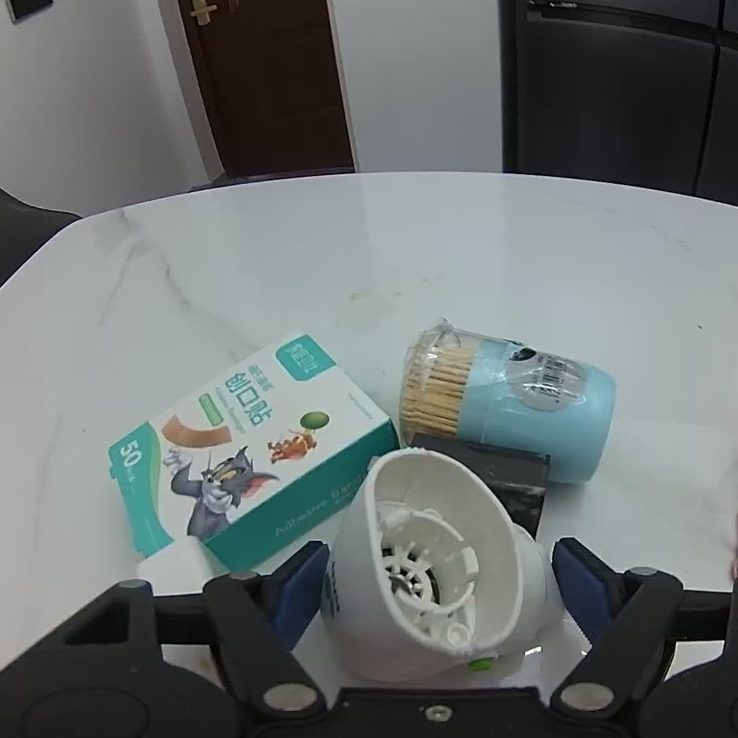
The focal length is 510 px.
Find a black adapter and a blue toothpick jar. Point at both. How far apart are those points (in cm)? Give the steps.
Black adapter: pixel (504, 479), depth: about 15.2 cm
Blue toothpick jar: pixel (511, 415), depth: about 16.0 cm
Difference across the image: about 2.0 cm
Depth difference = 16.0 - 15.2 = 0.8 cm
Straight-line distance = sqrt(difference across the image^2 + depth difference^2) = sqrt(2.0^2 + 0.8^2) = 2.2 cm
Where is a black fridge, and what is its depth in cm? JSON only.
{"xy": [694, 75], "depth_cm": 76.4}
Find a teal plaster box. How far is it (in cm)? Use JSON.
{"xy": [252, 456], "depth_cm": 16.8}
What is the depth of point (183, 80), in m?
1.597
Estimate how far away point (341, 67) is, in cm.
88.7
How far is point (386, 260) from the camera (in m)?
0.291
